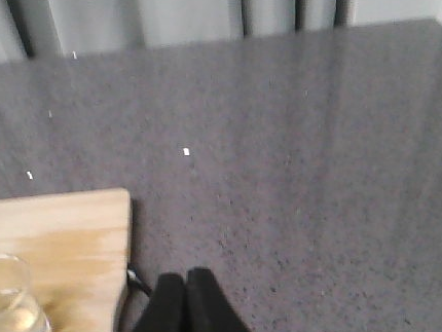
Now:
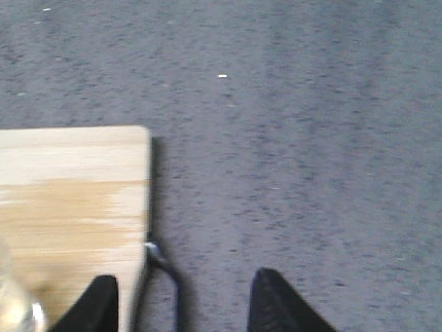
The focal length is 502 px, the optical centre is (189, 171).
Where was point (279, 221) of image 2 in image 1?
[229, 250]
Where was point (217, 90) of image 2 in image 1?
[183, 162]
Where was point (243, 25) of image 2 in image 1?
[202, 115]
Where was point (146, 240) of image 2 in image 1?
[127, 268]
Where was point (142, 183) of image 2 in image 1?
[124, 229]
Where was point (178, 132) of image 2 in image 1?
[153, 193]
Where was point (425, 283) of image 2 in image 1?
[337, 284]
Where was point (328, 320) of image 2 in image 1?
[264, 315]
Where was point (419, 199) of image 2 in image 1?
[334, 228]
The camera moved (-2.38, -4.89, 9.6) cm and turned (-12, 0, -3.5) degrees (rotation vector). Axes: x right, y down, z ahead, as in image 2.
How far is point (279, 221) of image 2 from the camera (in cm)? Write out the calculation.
Match in image 1: (229, 250)
Lens distortion: small
With the camera's turn undone = (229, 250) rotated by (12, 0, 3.5) degrees = (227, 147)
Disparity in y = 147 - 221 = -74 px
Pixels from centre = 147 - 171 = -24 px
Depth = (focal length * move down - pixels from centre * move ahead) / disparity = (502 * (-4.89) - (-24) * 9.6) / (-74) = (-2454.78 - (-230.4)) / (-74) = -2224.38 / (-74) = 30.1 cm
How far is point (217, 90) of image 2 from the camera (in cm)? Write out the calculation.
Match in image 1: (183, 162)
Lens distortion: small
With the camera's turn undone = (183, 162) rotated by (12, 0, 3.5) degrees = (187, 55)
Disparity in y = 55 - 90 = -35 px
Pixels from centre = 55 - 171 = -116 px
Depth = (focal length * move down - pixels from centre * move ahead) / disparity = (502 * (-4.89) - (-116) * 9.6) / (-35) = (-2454.78 - (-1113.6)) / (-35) = -1341.18 / (-35) = 38.3 cm
